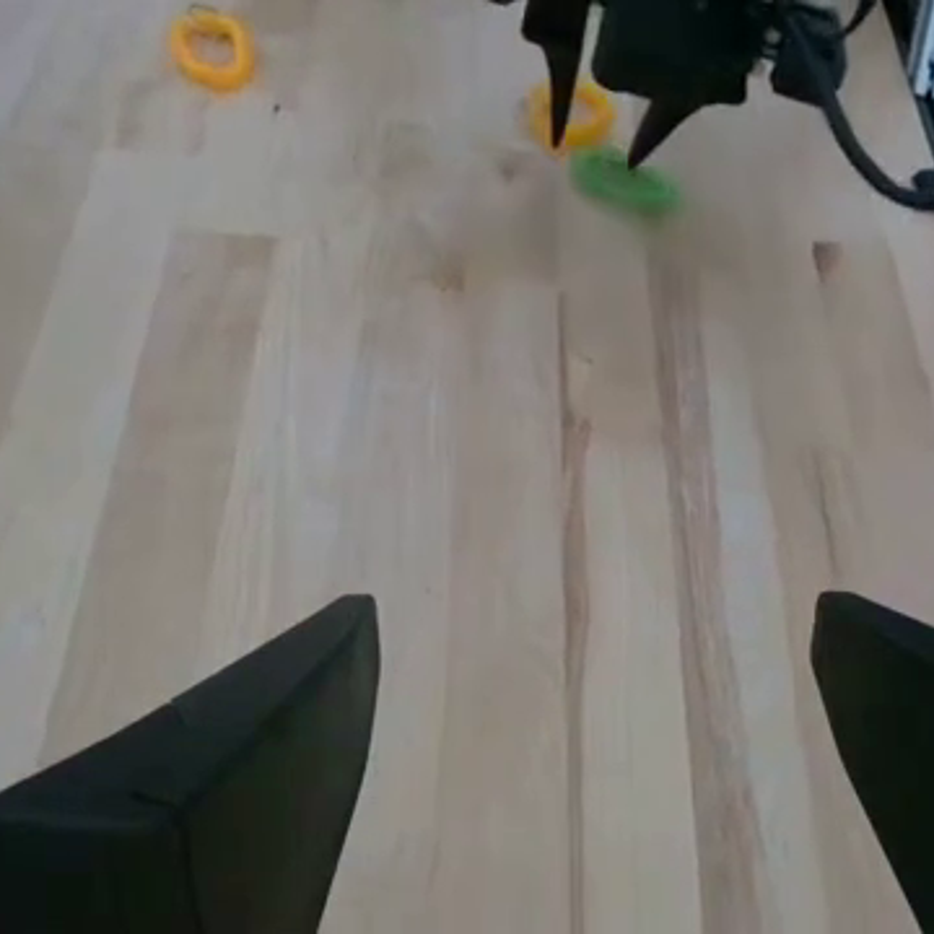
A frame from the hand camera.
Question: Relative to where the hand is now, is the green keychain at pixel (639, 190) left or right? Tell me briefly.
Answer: Easy: right.

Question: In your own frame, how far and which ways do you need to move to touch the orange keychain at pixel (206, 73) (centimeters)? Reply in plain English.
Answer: 17.5 cm to the left, 10.5 cm up and 39.8 cm forward, gripper frame.

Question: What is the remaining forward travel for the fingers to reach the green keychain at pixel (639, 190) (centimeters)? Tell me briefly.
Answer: Roughly 38.0 cm.

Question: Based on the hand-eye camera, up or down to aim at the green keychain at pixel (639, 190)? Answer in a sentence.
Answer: Camera frame says up.

